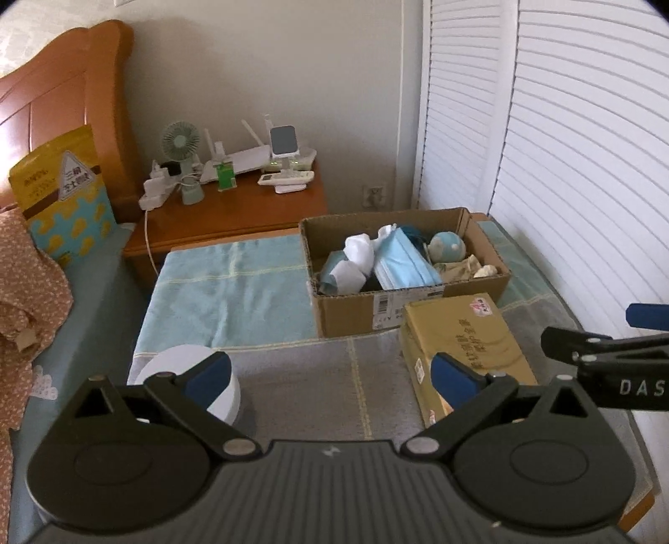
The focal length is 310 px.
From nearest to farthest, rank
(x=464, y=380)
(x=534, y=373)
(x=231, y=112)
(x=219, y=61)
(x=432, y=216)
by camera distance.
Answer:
(x=464, y=380) < (x=534, y=373) < (x=432, y=216) < (x=219, y=61) < (x=231, y=112)

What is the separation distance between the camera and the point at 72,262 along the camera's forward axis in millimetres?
588

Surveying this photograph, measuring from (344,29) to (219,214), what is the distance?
0.642 meters

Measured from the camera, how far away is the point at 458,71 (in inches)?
22.70

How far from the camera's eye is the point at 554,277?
1.270ft

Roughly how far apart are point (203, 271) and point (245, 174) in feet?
1.606

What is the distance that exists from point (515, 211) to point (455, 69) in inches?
16.28

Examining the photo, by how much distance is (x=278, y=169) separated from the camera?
819 mm

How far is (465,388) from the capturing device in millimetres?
100

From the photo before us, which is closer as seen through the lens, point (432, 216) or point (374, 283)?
point (374, 283)

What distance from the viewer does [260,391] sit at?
29.4 cm

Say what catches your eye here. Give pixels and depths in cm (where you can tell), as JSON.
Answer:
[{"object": "yellow bag", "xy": [62, 188]}, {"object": "yellow tissue pack", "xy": [464, 347], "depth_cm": 24.9}, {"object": "wooden headboard", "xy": [62, 84]}, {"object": "small fan", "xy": [181, 142], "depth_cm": 63.9}, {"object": "blue-white plush ball", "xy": [447, 247], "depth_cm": 37.3}, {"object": "white roll", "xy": [173, 358], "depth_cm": 24.3}]

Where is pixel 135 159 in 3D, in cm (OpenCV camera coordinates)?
(-56.1, -34.8, 71.6)

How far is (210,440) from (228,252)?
1.422 feet

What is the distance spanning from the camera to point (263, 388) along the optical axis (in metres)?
0.298

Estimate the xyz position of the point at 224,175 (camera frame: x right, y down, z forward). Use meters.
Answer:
(-0.270, -0.268, 0.727)

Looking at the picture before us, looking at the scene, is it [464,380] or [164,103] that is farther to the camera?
[164,103]

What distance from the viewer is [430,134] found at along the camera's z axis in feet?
2.701
